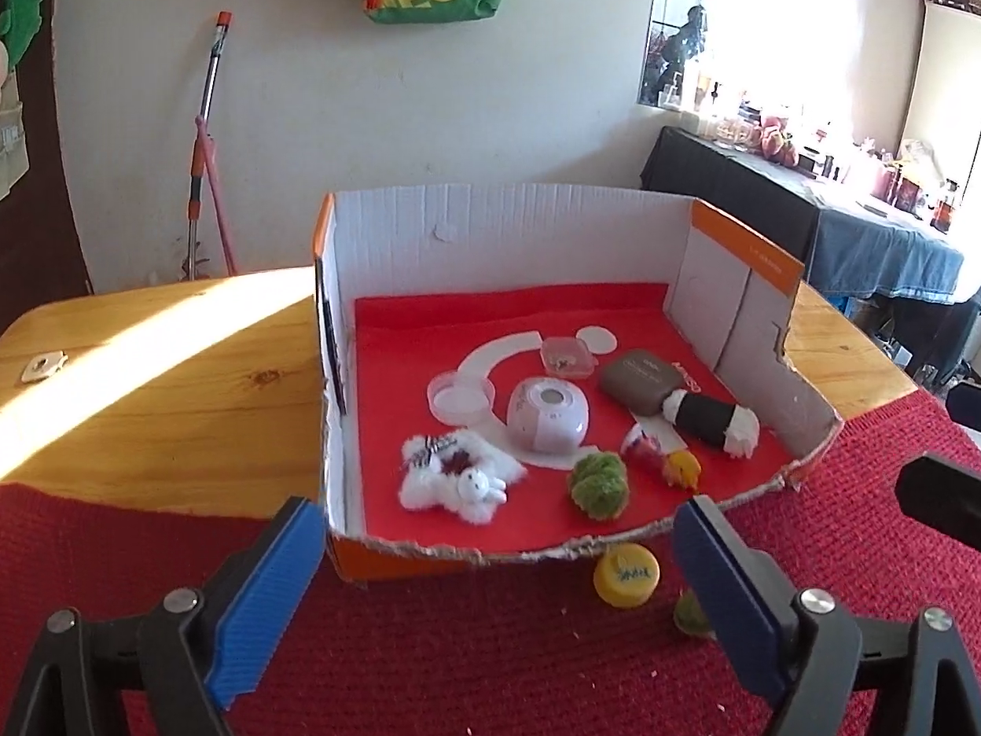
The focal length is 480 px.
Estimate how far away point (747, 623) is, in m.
0.068
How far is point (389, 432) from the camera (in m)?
0.277
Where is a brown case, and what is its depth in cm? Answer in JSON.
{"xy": [639, 380], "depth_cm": 30.9}
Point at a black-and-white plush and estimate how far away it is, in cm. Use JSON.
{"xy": [714, 423], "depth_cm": 27.4}
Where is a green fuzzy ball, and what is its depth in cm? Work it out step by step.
Location: (600, 474)
Edge pixels: (598, 451), (598, 521)
Size in pixels = 521 − 451 = 70 px
Actual size ≈ 3.5 cm
Depth = focal length × actual size ÷ size in pixels = 480 × 3.5 ÷ 70 = 24.0 cm
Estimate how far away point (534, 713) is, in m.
0.161
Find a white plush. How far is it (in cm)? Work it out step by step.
Location: (454, 474)
Edge pixels: (400, 461), (509, 486)
Size in pixels = √((509 − 400)² + (486 − 461)²) = 112 px
Actual size ≈ 5.7 cm
Depth = focal length × actual size ÷ size in pixels = 480 × 5.7 ÷ 112 = 24.4 cm
